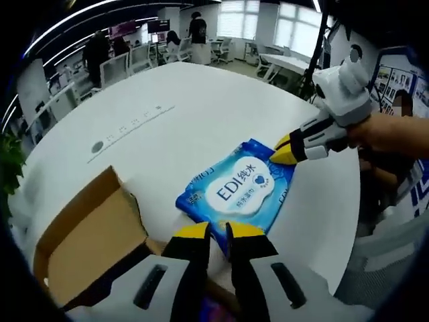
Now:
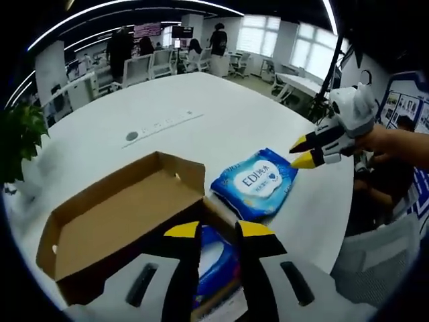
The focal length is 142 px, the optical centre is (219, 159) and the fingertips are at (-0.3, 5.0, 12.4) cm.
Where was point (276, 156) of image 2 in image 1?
[264, 149]
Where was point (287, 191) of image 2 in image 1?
[282, 200]
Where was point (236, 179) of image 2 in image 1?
[208, 191]
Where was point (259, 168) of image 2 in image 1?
[241, 170]
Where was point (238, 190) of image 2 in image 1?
[212, 208]
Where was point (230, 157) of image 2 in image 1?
[204, 158]
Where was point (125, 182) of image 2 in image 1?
[89, 205]
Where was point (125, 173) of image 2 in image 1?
[84, 196]
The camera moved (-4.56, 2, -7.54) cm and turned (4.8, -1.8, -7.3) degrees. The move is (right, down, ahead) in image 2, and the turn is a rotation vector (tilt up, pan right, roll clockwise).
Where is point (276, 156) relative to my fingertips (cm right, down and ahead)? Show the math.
Match in image 1: (264, 149)
Lens distortion: small
Corrected for the turn = (264, 149) rotated by (-4.8, 1.8, 7.3) degrees = (269, 167)
Disparity in y = 167 − 156 = 11 px
Pixels from centre = 167 − 159 = 8 px
Depth = (focal length × move down − pixels from centre × move ahead) / disparity = (142 × 2 − 8 × (-7.54)) / 11 = (284 − (-60.32)) / 11 = 344.32 / 11 = 31.3 cm
Right of the camera ≈ 13.3 cm
Down from the camera ≈ -0.7 cm
From the fingertips = (right, down, depth) − fingertips = (13.3, -0.7, 31.3) − (-0.3, 5.0, 12.4) = (13.6, -5.7, 18.9) cm
Between the fingers? no
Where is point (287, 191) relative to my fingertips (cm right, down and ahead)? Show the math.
Match in image 1: (282, 200)
Lens distortion: small
Corrected for the turn = (282, 200) rotated by (-4.8, 1.8, 7.3) degrees = (283, 222)
Disparity in y = 222 − 191 = 31 px
Pixels from centre = 222 − 159 = 63 px
Depth = (focal length × move down − pixels from centre × move ahead) / disparity = (142 × 2 − 63 × (-7.54)) / 31 = (284 − (-475.02)) / 31 = 759.02 / 31 = 24.5 cm
Right of the camera ≈ 13.0 cm
Down from the camera ≈ 6.1 cm
From the fingertips = (right, down, depth) − fingertips = (13.0, 6.1, 24.5) − (-0.3, 5.0, 12.4) = (13.3, 1.1, 12.1) cm
Between the fingers? no
